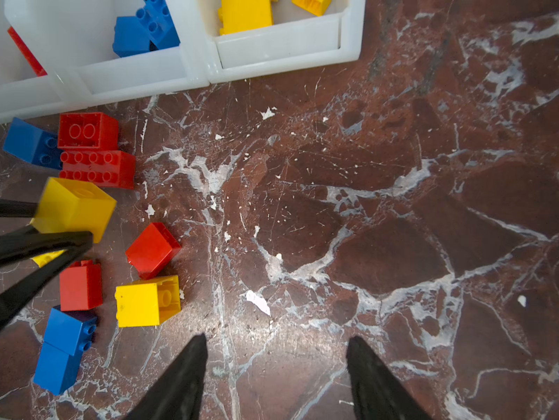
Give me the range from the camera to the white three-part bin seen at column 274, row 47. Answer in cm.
Depth: 17.7 centimetres.
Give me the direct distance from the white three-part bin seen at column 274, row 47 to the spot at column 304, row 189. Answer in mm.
It comes to 104 millimetres.
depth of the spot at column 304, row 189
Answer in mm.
About 208 millimetres.
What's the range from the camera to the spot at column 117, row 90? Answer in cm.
Looks like 20.1 centimetres.
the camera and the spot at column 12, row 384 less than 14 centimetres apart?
no
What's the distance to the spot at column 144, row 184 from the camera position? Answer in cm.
23.1 centimetres.
